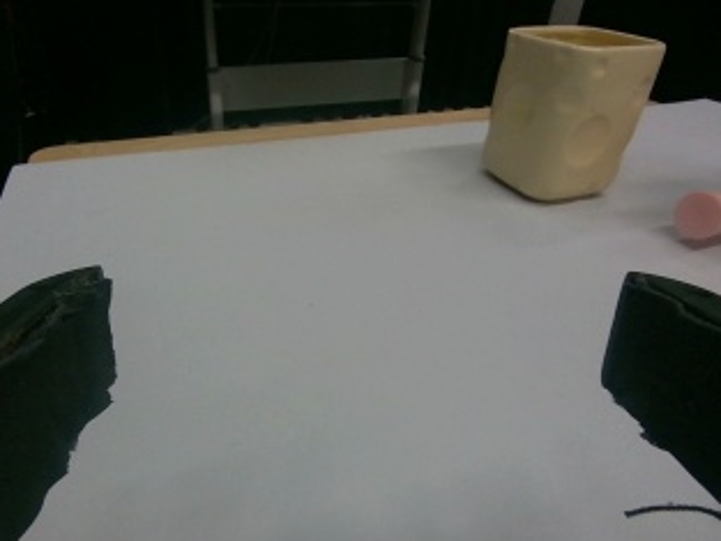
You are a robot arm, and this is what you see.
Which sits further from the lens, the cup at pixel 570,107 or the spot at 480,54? The spot at 480,54.
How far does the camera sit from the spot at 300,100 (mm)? Approx. 1803mm.
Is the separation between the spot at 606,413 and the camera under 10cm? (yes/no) No.
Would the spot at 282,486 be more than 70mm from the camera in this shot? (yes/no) Yes.
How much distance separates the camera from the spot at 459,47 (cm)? Approx. 191.5cm.
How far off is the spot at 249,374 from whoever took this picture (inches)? Approx. 8.7in.
